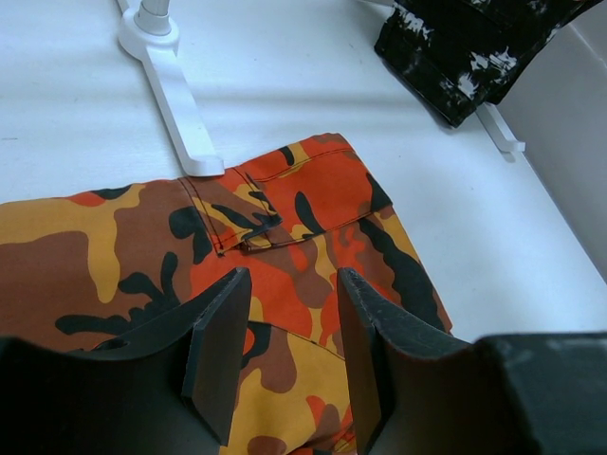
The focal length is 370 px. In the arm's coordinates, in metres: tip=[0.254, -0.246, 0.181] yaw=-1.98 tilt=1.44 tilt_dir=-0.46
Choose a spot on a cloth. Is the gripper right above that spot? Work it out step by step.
Cloth: at (96, 263)
Where the gripper would land: (212, 359)
Gap right in the picture ≈ -0.093 m
Gap up in the picture ≈ 0.050 m
Picture right, in the arm's axes = (cos(yaw), sin(yaw)) = (cos(-1.98), sin(-1.98)) = (-0.398, -0.917)
Picture up, in the arm's axes = (-sin(yaw), cos(yaw)) = (0.917, -0.398)
Move = gap right * picture right + gap up * picture up = -0.093 * (-0.398, -0.917) + 0.050 * (0.917, -0.398) = (0.083, 0.065) m
New position = tip + move = (0.254, -0.246) + (0.083, 0.065) = (0.337, -0.181) m
Length of the move = sqrt(0.083^2 + 0.065^2) = 0.105 m
Lined up (within 0.02 m)? 0.105 >= 0.02, so no
